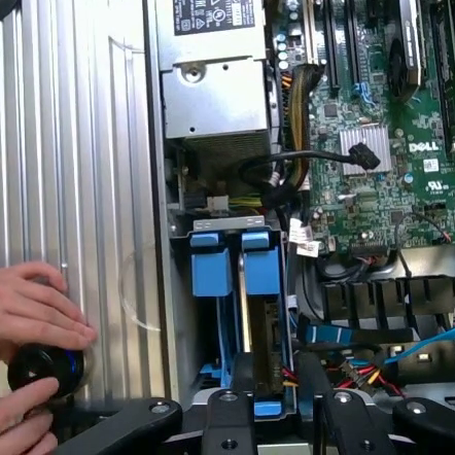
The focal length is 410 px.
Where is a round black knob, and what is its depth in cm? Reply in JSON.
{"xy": [35, 361], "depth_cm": 36.6}
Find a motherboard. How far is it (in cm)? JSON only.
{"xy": [447, 59], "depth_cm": 35.7}
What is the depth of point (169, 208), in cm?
25.1
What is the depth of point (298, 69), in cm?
31.2
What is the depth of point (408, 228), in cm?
37.3
